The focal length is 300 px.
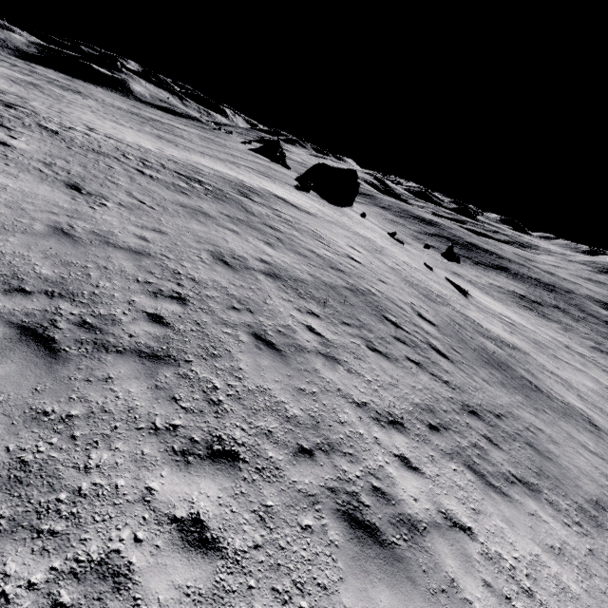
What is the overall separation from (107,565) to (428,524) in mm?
4509

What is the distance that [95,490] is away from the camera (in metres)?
3.46

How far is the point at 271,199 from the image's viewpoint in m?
23.8

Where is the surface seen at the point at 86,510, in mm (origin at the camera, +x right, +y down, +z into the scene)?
(-2340, 2228, 3277)

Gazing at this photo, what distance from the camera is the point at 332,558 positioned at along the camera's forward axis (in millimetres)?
3896

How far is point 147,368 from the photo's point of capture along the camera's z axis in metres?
5.20

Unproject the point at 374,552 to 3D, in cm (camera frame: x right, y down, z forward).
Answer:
(97, 342, 418)

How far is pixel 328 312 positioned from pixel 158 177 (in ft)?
41.4

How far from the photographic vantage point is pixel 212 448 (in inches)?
176

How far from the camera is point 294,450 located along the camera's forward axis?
16.5ft

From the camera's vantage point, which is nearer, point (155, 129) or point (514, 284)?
point (155, 129)

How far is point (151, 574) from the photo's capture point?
3.04 metres

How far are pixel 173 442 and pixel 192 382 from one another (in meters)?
1.19

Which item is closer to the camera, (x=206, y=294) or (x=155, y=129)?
(x=206, y=294)

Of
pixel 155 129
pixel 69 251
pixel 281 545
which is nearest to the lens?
pixel 281 545

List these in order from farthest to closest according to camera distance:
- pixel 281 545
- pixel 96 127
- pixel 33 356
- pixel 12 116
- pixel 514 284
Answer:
pixel 514 284 > pixel 96 127 > pixel 12 116 > pixel 33 356 > pixel 281 545

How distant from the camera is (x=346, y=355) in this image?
8453 millimetres

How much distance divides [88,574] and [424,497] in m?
4.95

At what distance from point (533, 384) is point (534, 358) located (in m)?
5.61

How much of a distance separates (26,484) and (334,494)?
3.86 metres

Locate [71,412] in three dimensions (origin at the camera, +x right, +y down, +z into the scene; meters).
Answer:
(-3.13, 1.46, 4.09)

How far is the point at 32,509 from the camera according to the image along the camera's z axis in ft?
10.2

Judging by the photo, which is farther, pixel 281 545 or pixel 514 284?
pixel 514 284
